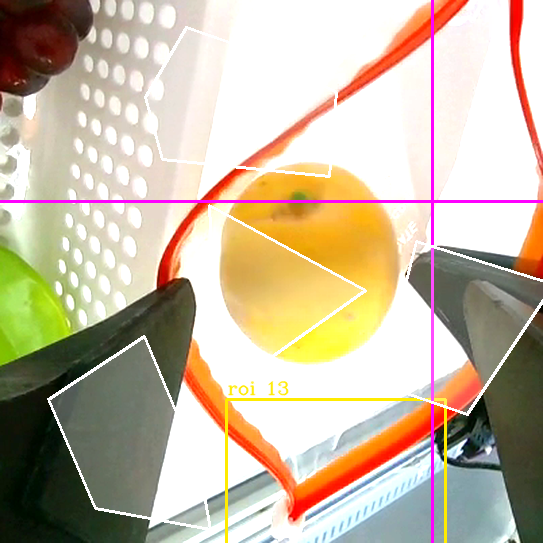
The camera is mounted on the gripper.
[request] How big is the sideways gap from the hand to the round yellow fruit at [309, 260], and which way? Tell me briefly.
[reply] For the round yellow fruit at [309, 260]: 0.6cm left.
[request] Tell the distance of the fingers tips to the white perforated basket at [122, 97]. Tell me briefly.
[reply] roughly 10.5cm
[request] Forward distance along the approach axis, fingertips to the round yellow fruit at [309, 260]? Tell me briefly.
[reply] 0.5cm in the pointing direction.
